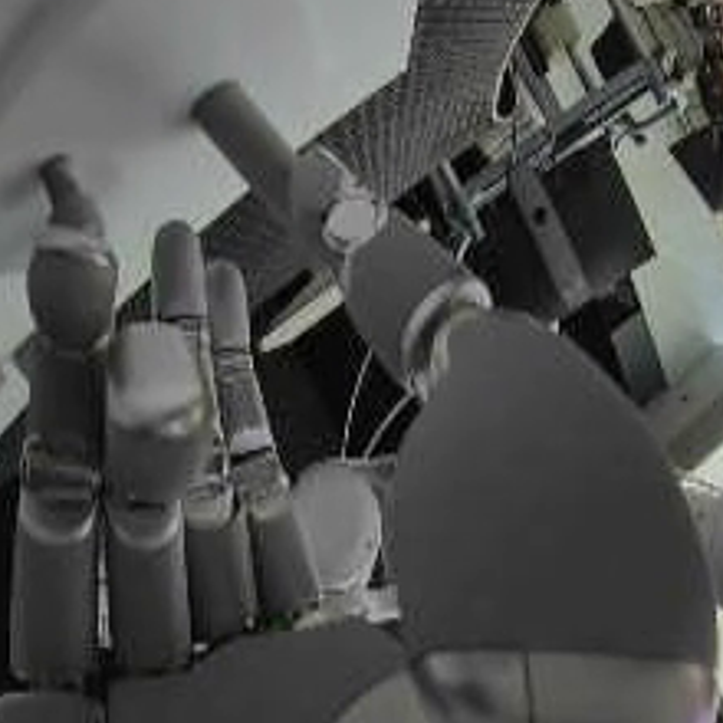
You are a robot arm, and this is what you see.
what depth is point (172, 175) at 0.144 m.
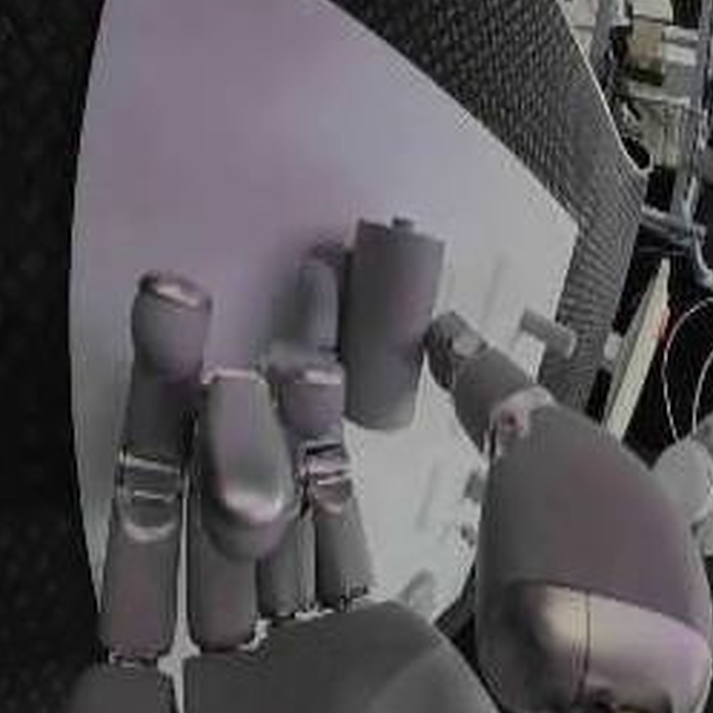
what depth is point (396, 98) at 0.147 m.
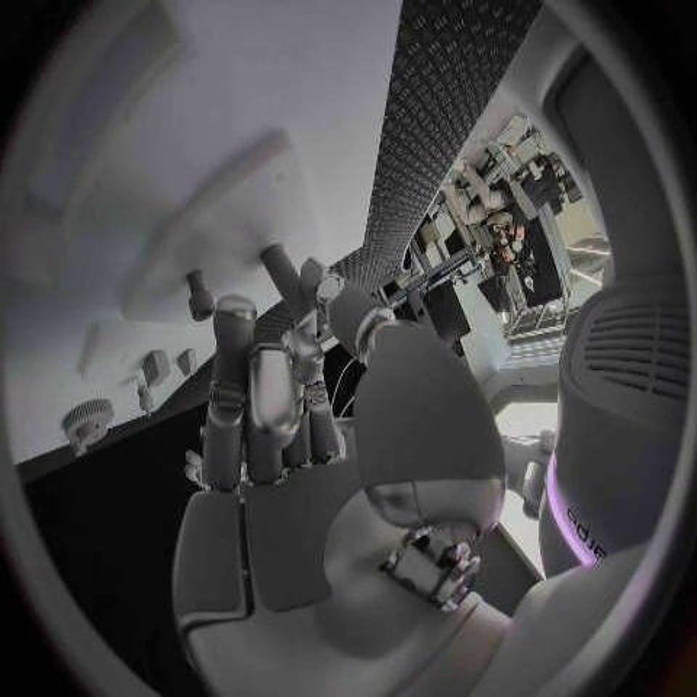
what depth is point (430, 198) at 0.203 m.
